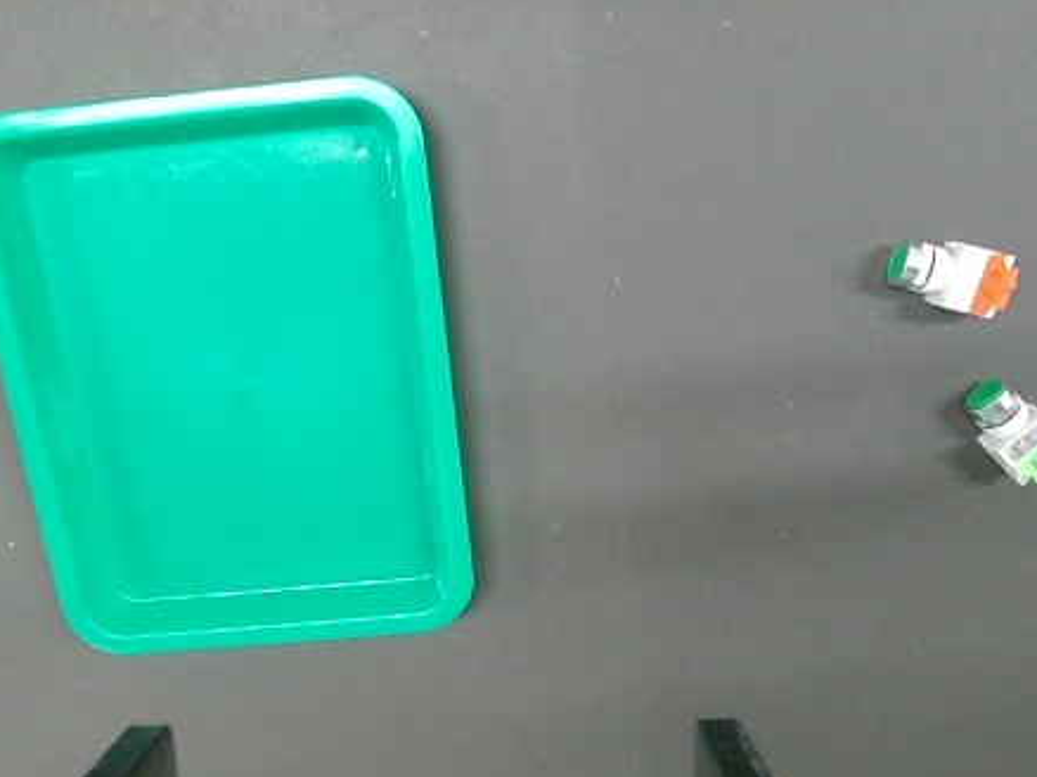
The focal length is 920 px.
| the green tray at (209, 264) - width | 26.2 cm |
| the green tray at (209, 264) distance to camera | 54.5 cm |
